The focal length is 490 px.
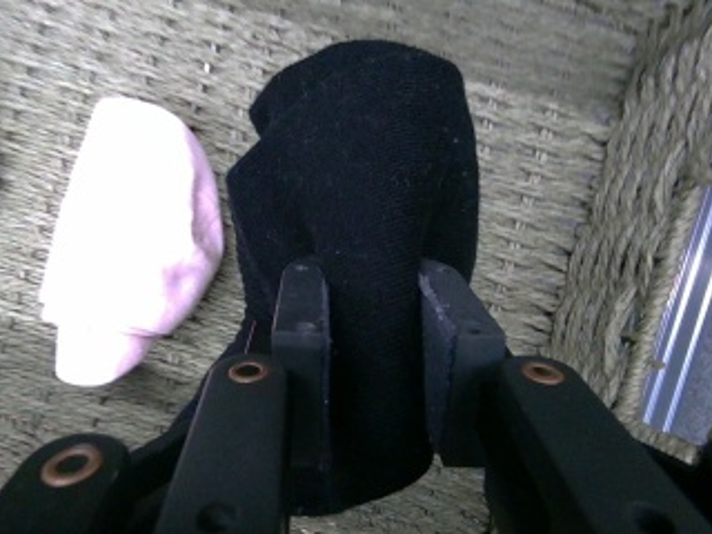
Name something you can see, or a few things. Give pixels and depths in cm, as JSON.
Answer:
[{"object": "black sock", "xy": [359, 188], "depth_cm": 9.4}, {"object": "basket", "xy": [546, 101], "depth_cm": 23.1}, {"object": "pink sock", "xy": [130, 234], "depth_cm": 16.6}]

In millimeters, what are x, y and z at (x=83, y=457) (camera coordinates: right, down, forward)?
(-33, 23, 56)

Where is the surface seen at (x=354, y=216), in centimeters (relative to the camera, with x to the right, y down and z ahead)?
(0.0, -1.0, 9.4)

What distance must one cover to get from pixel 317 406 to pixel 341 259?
30 mm

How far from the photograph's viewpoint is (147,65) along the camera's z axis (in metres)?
0.210

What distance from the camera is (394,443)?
0.303 feet

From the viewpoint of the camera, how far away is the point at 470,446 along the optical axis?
0.267ft

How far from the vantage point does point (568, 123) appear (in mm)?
232

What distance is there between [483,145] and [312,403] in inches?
7.17

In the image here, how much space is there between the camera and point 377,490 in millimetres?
95

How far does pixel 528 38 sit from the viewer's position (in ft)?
0.753

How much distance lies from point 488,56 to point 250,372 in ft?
0.680

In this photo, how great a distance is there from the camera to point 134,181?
169 millimetres

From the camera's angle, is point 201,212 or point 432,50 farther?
point 432,50

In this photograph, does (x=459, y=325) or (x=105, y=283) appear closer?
(x=459, y=325)

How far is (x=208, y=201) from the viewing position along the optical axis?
7.52 inches

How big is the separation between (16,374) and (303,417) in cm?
19.0

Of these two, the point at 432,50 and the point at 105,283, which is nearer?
the point at 105,283
